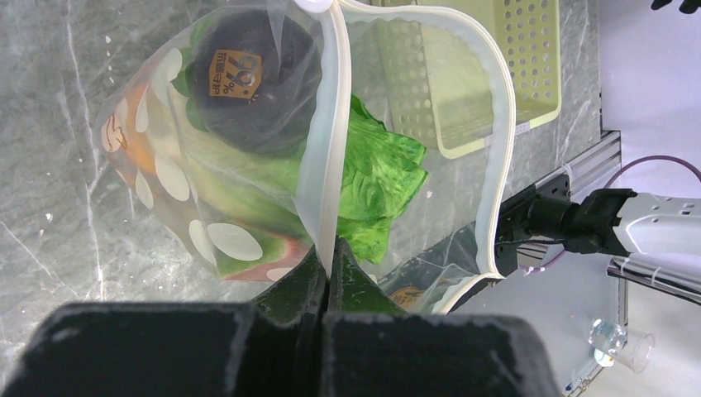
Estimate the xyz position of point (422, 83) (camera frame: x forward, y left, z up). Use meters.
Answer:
(0.343, -0.070, 0.112)

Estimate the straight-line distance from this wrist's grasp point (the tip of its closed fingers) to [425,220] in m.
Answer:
0.341

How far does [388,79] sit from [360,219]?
0.789ft

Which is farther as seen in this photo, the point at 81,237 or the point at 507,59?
the point at 507,59

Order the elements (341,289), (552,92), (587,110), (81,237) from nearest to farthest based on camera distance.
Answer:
(341,289), (81,237), (552,92), (587,110)

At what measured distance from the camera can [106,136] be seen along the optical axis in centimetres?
27.0

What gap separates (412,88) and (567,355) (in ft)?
2.357

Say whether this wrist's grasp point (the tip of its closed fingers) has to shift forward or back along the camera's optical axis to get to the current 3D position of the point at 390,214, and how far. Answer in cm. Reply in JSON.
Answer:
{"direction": "forward", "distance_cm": 5.4}

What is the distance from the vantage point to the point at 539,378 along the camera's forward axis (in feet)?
0.100

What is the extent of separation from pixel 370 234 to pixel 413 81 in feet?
0.624

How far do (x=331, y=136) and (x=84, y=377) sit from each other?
0.089 m

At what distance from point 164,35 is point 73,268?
0.669ft

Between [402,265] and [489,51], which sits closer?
[489,51]

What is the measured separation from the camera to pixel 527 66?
0.454m

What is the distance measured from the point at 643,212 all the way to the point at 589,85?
0.300 m

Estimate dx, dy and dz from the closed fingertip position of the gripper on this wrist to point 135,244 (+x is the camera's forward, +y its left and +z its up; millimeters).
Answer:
(157, 180, -20)

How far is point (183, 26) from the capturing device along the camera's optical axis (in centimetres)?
29.6

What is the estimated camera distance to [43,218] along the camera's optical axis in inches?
10.71

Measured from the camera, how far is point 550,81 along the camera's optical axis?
436 millimetres

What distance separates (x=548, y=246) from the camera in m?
0.609

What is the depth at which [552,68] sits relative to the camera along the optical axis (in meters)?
0.430

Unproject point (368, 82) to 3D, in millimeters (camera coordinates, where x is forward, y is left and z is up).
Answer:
(393, -21, 131)

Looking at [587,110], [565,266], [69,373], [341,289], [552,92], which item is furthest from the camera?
[565,266]

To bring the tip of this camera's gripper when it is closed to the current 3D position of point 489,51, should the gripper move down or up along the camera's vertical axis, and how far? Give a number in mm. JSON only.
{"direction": "up", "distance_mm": 97}

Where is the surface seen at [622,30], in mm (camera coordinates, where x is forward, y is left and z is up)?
(623, -483, 301)

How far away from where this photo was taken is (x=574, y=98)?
60.2 centimetres

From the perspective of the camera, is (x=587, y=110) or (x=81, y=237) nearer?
(x=81, y=237)
